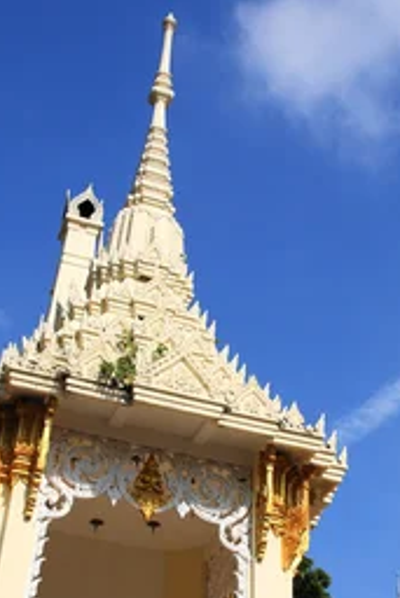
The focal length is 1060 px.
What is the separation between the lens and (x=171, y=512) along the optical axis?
11.8 meters

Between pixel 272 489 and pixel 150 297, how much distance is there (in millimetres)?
2996

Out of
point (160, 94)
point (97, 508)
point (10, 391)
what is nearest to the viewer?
point (10, 391)

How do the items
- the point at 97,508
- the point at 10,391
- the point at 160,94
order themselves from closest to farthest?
the point at 10,391, the point at 97,508, the point at 160,94

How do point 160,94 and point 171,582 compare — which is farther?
point 160,94

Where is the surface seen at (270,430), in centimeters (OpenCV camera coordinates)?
(71, 133, 1065)

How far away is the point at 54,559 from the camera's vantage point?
1277 cm

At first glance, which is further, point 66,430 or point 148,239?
point 148,239

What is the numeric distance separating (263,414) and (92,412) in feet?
5.68

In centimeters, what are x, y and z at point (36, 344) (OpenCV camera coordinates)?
(-165, 47, 1087)

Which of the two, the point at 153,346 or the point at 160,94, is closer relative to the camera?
the point at 153,346

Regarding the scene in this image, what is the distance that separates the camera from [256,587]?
10.3 m

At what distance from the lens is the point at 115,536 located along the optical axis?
502 inches

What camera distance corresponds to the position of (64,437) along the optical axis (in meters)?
10.4

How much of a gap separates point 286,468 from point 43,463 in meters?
2.57

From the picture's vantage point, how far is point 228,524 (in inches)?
417

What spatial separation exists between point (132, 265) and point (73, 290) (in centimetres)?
390

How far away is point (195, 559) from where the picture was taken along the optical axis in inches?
510

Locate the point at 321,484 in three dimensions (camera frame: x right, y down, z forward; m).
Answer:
(1.31, 2.00, 11.31)

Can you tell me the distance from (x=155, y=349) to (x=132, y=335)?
12.3 inches

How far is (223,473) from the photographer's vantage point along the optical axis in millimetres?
10921

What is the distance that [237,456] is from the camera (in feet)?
36.1

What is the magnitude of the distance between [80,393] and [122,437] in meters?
0.81
